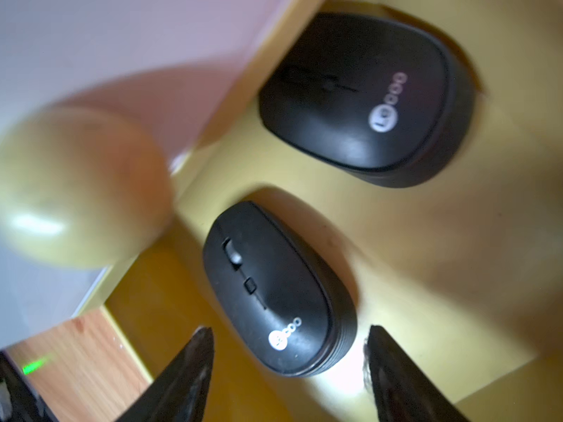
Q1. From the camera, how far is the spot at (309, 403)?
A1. 5.9 in.

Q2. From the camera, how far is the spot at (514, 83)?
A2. 3.8 in.

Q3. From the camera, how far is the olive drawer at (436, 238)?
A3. 4.5 in.

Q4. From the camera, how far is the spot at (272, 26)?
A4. 2.4 in.

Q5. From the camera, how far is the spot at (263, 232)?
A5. 5.1 in.

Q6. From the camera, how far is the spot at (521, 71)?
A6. 3.8 in.

